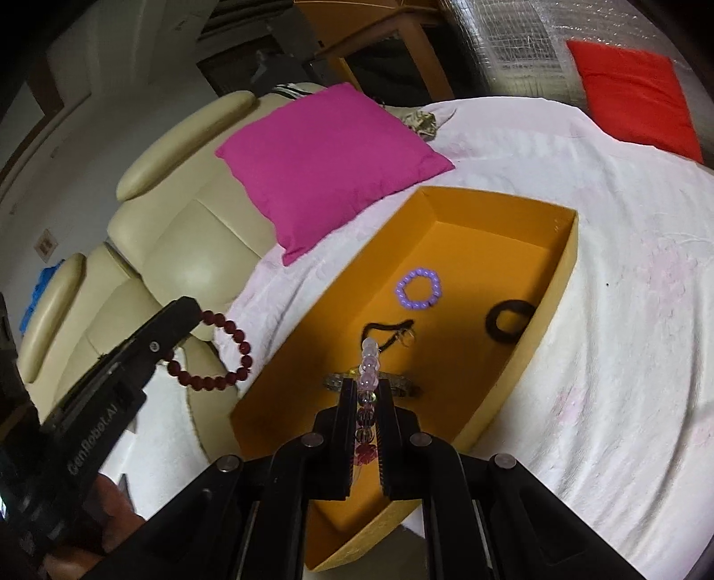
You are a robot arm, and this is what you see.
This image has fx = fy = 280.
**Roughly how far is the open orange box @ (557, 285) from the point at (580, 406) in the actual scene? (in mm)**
97 mm

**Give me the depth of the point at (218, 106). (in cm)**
55.6 cm

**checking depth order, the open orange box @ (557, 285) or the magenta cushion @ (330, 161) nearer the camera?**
The open orange box

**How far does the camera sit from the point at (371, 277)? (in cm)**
32.2 cm

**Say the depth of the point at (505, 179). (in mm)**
368 mm

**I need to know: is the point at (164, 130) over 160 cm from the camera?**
Yes

